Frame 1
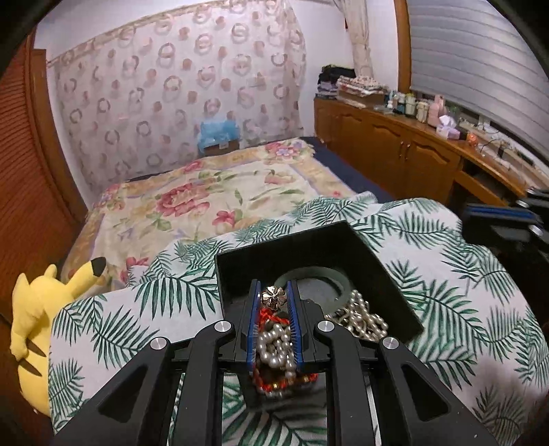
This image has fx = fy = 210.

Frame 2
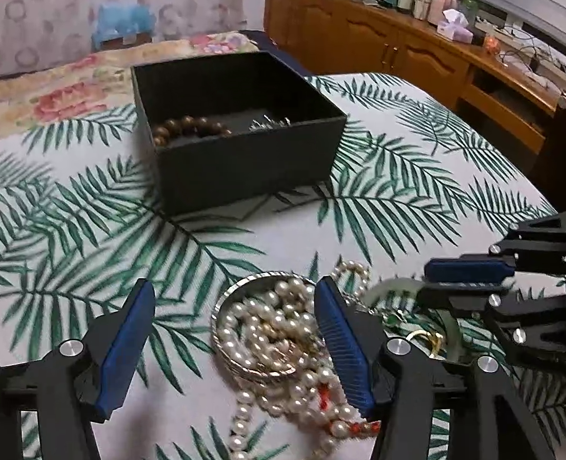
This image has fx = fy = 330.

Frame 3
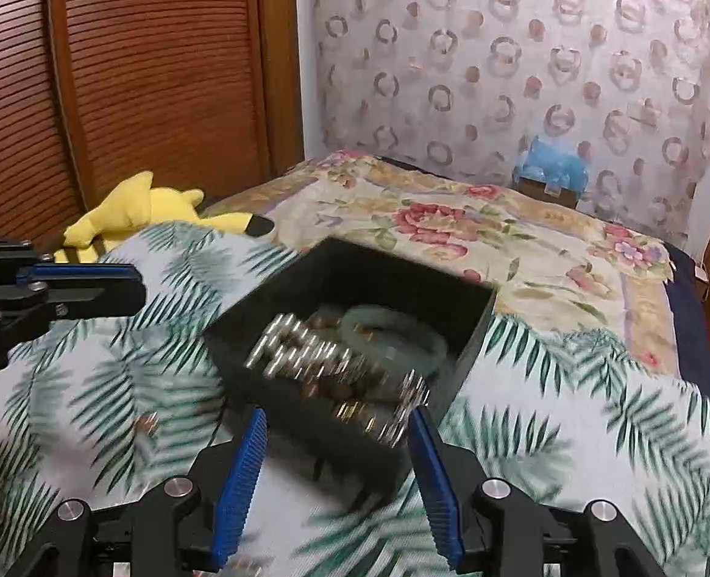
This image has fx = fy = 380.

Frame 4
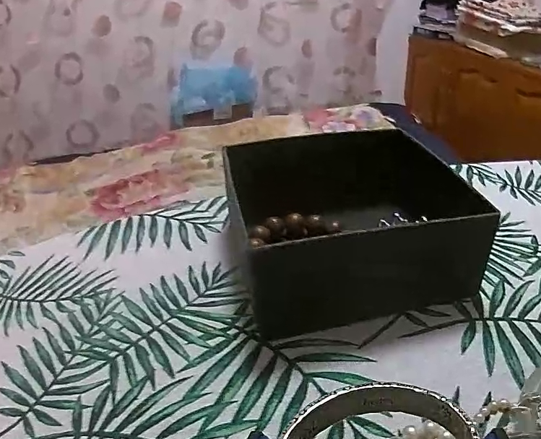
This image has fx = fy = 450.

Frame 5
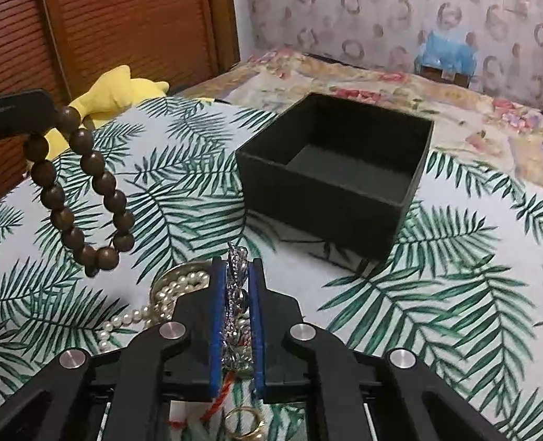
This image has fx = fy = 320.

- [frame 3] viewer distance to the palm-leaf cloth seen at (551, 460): 18.2cm
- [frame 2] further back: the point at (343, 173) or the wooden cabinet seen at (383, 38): the wooden cabinet seen at (383, 38)
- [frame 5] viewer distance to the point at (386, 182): 28.4cm
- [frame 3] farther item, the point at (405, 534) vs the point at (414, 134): the point at (414, 134)
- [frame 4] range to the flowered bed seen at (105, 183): 117.1cm
